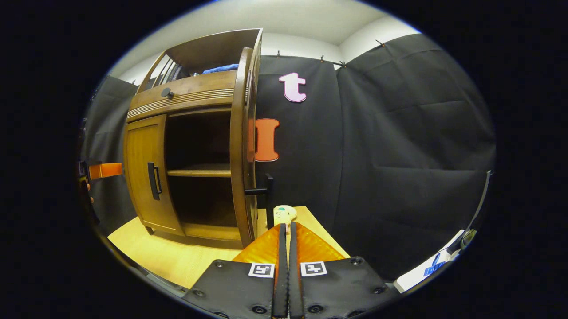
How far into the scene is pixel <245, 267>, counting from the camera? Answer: 6.1 cm.
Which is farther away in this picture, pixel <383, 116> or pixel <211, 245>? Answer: Pixel <383, 116>.
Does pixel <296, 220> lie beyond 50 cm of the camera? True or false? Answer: True.
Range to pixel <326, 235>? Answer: 59.1 cm.
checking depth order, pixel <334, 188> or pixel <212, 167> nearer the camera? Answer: Pixel <212, 167>.
